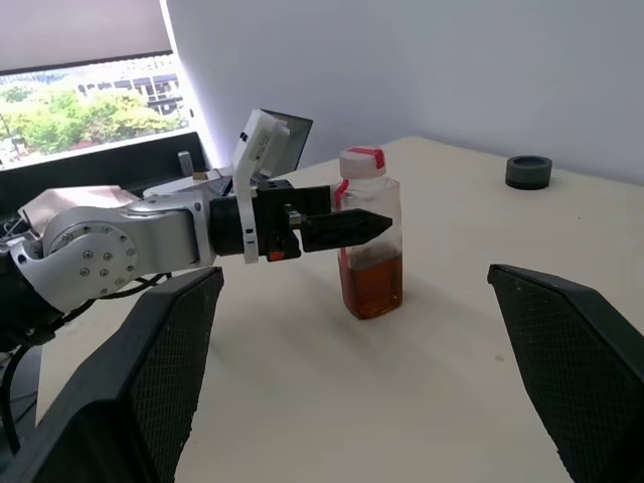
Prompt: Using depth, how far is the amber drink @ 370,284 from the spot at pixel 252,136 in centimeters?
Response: 16.5 cm

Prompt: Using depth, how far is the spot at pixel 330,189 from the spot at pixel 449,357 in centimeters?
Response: 16.8 cm

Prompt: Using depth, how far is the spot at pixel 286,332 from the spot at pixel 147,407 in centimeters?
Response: 31.1 cm

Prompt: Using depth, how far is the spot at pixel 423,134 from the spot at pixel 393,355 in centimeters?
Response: 62.3 cm

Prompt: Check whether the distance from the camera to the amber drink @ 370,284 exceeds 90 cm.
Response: Nope

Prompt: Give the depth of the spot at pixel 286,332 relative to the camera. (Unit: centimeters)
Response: 36.7 cm

